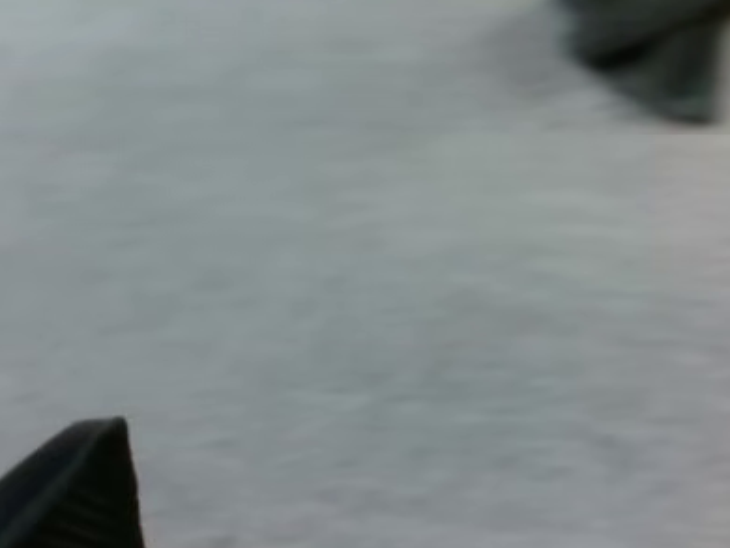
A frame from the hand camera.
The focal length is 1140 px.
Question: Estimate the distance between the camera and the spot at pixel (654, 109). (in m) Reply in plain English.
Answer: Around 0.563 metres.

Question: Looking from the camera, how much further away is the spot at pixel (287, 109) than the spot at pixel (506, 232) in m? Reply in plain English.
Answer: The spot at pixel (287, 109) is farther by 0.094 metres.

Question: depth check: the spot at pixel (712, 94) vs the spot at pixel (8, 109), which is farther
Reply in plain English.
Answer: The spot at pixel (8, 109), by depth.

